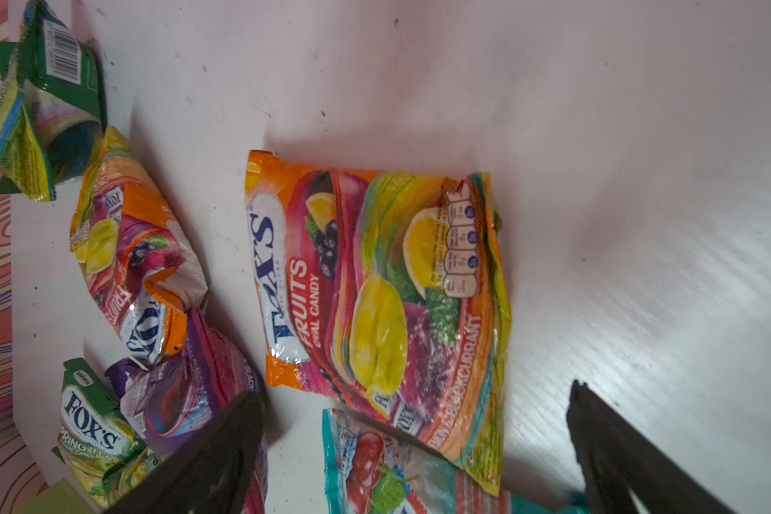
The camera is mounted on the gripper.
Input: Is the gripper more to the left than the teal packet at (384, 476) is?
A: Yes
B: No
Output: B
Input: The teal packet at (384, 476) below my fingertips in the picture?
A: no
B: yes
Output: B
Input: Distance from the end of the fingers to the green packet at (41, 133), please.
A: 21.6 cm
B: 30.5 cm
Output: B
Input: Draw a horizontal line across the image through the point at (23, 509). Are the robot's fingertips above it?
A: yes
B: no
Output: A
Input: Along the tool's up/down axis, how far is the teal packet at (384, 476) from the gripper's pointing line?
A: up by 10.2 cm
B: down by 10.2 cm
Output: B
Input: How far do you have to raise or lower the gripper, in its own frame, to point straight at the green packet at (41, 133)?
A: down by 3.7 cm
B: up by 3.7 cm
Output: B
